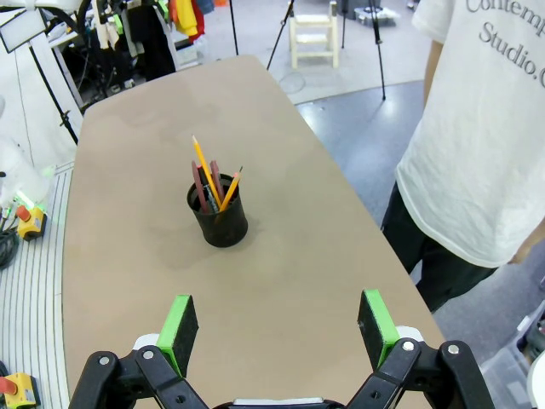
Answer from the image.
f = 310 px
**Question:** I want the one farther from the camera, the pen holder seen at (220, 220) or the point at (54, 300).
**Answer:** The point at (54, 300) is the farther one.

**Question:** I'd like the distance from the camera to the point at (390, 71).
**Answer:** The point at (390, 71) sits about 2.612 meters away.

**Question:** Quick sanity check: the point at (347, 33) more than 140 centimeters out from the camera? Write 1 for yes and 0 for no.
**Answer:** 1

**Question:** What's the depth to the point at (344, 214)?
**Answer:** 0.548 meters.

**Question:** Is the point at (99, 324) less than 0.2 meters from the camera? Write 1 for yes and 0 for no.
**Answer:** 0

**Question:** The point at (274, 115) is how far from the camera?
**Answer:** About 0.736 meters from the camera.

